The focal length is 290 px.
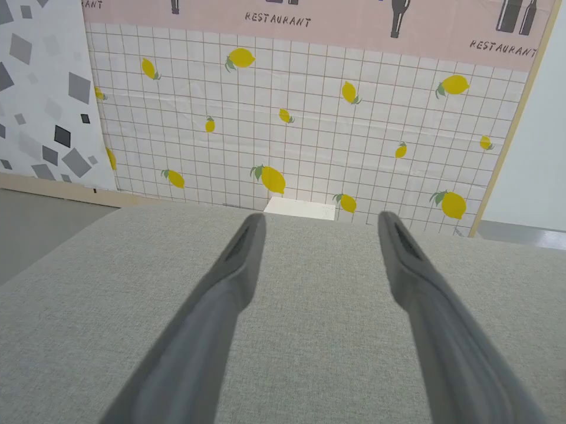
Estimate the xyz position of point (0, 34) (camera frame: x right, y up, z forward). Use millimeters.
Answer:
(-861, 541, 882)

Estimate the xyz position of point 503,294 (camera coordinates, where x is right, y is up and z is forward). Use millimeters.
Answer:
(239, -91, 290)

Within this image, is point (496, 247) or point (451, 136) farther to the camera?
point (451, 136)

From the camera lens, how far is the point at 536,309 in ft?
0.890

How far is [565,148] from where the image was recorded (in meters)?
0.865

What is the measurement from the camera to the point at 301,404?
198mm

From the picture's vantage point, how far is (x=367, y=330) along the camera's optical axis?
247mm

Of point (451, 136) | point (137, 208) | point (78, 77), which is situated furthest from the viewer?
point (78, 77)

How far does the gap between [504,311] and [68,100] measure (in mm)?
1211

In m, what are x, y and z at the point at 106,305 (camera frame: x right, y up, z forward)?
(-0.160, -0.085, 0.276)

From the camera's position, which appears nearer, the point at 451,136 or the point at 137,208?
the point at 137,208

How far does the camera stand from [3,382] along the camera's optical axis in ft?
0.700

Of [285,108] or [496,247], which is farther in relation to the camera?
[285,108]

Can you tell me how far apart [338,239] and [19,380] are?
323mm

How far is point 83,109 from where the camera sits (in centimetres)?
94.6

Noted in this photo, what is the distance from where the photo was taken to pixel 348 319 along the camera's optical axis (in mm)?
258

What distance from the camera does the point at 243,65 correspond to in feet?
2.591

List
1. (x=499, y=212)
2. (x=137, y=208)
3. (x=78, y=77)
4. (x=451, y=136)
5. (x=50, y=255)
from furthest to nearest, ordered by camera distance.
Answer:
(x=499, y=212) → (x=78, y=77) → (x=451, y=136) → (x=137, y=208) → (x=50, y=255)

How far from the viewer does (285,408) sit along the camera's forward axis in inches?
7.69

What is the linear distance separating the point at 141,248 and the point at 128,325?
118mm

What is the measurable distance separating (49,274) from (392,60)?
80.8 cm

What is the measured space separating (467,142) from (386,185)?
0.257m

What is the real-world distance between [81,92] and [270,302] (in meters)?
0.999
